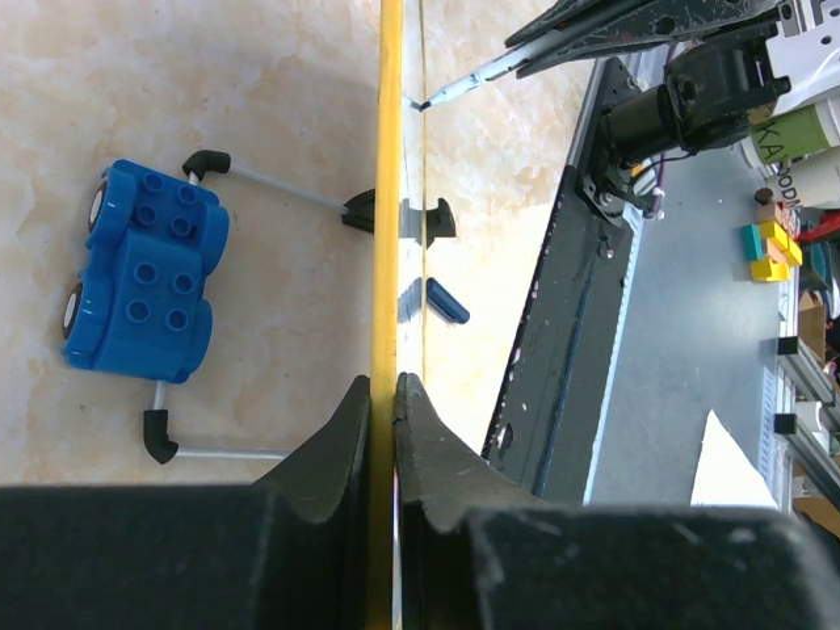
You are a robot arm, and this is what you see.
Would pushing the marker at (x=532, y=49) to the left, as seen from the camera, move it toward the blue block at (x=137, y=334)?
yes
As the camera sees it, on which side, left or right, is the marker at (x=532, y=49) free to be touched without a sideways swipe also catching the blue block at (x=137, y=334)?
right
If objects in the photo were listed from top to bottom, which of the marker at (x=532, y=49) or the blue block at (x=137, y=334) would come later?
the blue block
